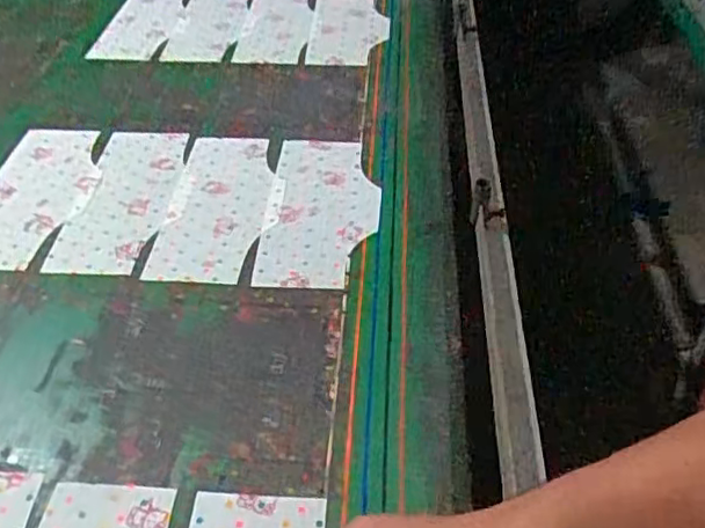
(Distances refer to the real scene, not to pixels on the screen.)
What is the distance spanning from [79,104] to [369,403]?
70.7 centimetres

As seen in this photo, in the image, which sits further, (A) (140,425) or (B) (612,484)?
(A) (140,425)

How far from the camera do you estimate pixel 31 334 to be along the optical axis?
2.355 ft

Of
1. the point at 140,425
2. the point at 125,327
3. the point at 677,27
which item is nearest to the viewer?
the point at 140,425

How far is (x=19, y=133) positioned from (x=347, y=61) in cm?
51.9

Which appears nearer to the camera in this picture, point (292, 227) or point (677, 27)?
point (292, 227)

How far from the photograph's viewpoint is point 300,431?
0.625 metres

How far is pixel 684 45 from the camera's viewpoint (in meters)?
1.831

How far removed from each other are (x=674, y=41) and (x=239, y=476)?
1.706m

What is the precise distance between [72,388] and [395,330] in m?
0.320

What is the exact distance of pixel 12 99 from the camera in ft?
3.343

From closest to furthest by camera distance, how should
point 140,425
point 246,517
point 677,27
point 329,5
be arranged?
point 246,517 < point 140,425 < point 329,5 < point 677,27

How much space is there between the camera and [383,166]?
91.7 centimetres

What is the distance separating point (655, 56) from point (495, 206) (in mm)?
1242

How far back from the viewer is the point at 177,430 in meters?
0.628

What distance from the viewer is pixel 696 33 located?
5.619 feet

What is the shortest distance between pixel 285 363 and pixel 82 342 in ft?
0.677

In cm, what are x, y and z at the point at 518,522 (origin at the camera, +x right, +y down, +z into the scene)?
(10.1, 15.8, 42.4)

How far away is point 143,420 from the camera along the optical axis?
635 millimetres

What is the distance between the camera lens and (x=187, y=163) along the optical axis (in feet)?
3.063

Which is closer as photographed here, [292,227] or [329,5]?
[292,227]

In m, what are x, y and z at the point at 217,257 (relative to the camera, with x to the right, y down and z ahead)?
(-0.154, -0.007, 0.799)

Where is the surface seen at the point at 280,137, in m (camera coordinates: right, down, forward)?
(-0.102, -0.179, 0.989)
